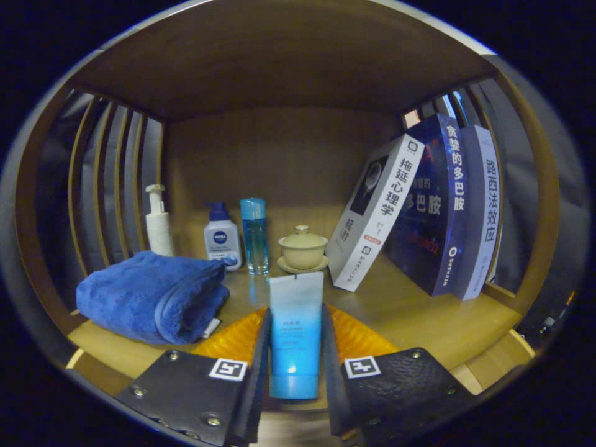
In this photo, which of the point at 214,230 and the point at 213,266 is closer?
the point at 213,266

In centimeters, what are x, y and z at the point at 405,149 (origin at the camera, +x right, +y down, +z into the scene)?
(14.3, -11.5, 22.7)

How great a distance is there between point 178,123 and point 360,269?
1.697ft

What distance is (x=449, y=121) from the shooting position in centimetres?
16.9

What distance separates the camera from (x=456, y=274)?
7.81 inches

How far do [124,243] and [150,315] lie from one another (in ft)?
0.76

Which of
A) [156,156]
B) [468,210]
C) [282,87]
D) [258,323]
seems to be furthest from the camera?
[156,156]

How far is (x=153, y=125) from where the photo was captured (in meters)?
0.31

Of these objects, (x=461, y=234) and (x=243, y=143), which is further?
(x=243, y=143)

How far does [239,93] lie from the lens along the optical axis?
0.953 ft

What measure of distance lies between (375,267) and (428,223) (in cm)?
13.7

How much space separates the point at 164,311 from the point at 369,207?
28.1 centimetres

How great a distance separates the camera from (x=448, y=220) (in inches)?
7.52

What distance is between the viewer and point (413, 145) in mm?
225

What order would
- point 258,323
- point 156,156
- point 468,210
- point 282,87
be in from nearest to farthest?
point 258,323, point 468,210, point 282,87, point 156,156

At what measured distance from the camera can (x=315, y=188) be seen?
415 millimetres

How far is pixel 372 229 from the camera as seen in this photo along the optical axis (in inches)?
9.78

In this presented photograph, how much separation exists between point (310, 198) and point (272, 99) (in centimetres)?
25.5

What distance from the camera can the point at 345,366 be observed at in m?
0.06

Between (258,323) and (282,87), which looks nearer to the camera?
(258,323)

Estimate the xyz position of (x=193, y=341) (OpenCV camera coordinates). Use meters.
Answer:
(-0.100, 0.127, 0.143)

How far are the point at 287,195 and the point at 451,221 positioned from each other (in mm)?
308

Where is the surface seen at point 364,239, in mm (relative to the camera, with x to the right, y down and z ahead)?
(86, 23, 251)
